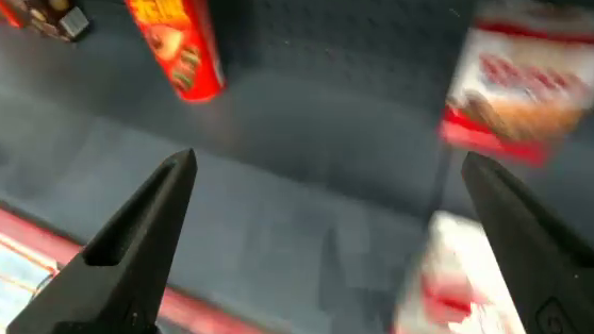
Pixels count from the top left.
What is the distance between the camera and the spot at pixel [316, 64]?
423 millimeters
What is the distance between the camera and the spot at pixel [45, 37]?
582 millimeters
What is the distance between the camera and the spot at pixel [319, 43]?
398 millimeters
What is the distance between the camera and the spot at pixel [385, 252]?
318 millimeters
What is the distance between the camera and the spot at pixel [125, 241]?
85 millimeters
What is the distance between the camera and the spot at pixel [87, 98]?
487 millimeters
